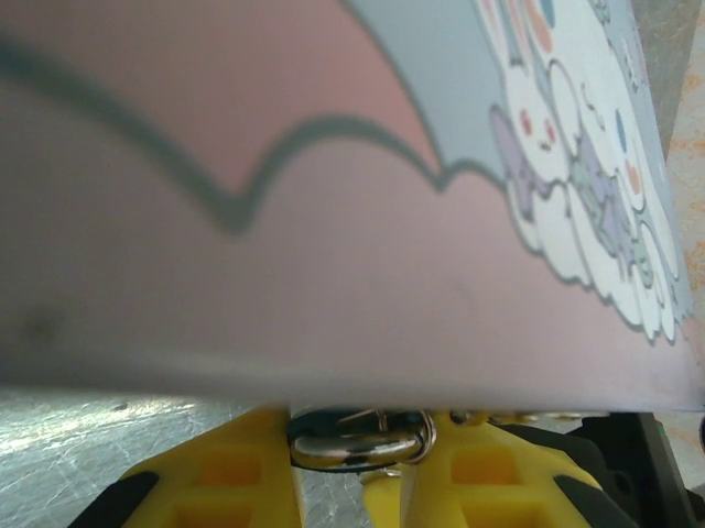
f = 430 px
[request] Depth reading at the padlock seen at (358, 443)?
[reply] Around 64 mm
